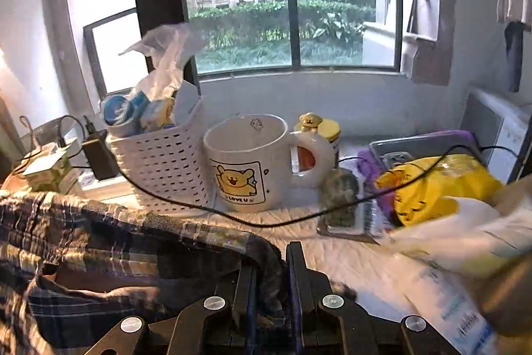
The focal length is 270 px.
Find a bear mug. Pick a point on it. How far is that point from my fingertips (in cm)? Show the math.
Where the fingertips would meet: at (272, 257), depth ≈ 12.9 cm
Bear mug: at (249, 151), depth ≈ 27.0 cm
Forward = object depth − fingertip depth = 27.0 − 12.9 = 14.1 cm
Right of the fingertips ≈ -2.3 cm
Down from the fingertips ≈ -6.9 cm
Straight-line distance = √(forward² + right² + down²) = √(14.1² + (-2.3)² + (-6.9)²) = 15.9 cm
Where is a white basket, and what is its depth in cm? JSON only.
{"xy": [165, 161], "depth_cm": 26.2}
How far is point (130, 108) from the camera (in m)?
0.233
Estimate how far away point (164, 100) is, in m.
0.257
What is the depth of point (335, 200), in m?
0.267
